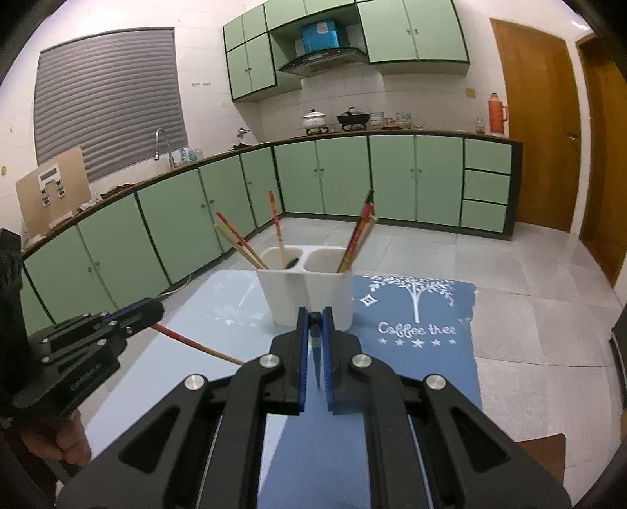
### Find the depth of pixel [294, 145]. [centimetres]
198.3 cm

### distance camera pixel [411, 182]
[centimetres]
165.8 cm

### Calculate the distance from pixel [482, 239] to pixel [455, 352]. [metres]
1.665 m

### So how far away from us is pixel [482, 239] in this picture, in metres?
1.524 m

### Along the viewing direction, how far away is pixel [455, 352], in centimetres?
29.7 cm

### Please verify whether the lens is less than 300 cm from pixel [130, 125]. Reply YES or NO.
YES

